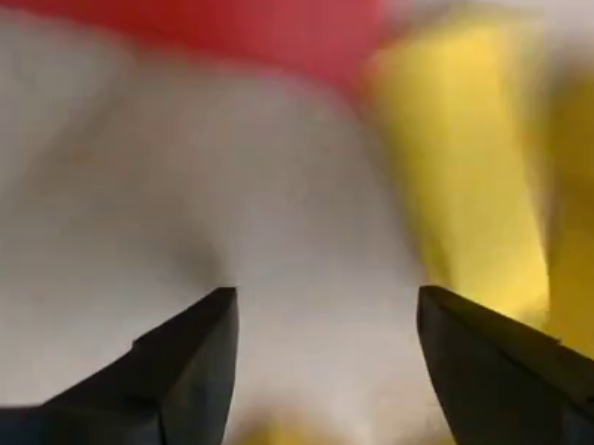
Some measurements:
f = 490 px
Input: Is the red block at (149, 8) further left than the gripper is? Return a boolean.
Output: True
